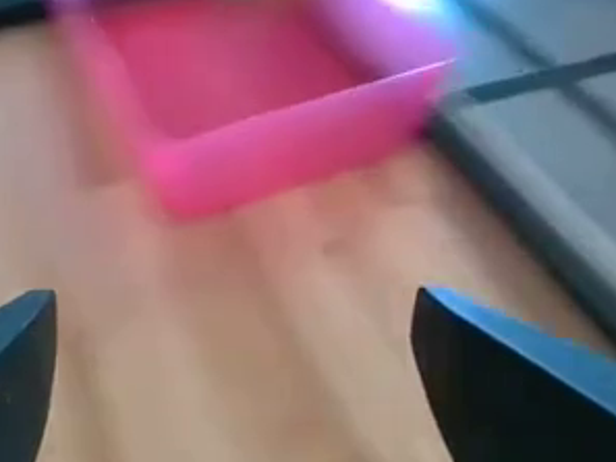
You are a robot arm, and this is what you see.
Operator: Is the spot at (430,245) more in the foreground than the spot at (272,409)? Return a boolean.
Robot: false
Operator: Estimate depth: the spot at (440,179).
Robot: 16.3 inches
Operator: Which is at a greater distance from the camera, the spot at (558,204) or the spot at (289,365)?
Robot: the spot at (558,204)
Operator: Please determine how far apart the spot at (430,245) and the spot at (370,320) are.
Robot: 2.4 inches
Operator: Tell me the distance between the camera and the spot at (370,320).
Robot: 13.5 inches
Operator: Give the depth of the spot at (345,419) relative to the camera.
Robot: 12.1 inches
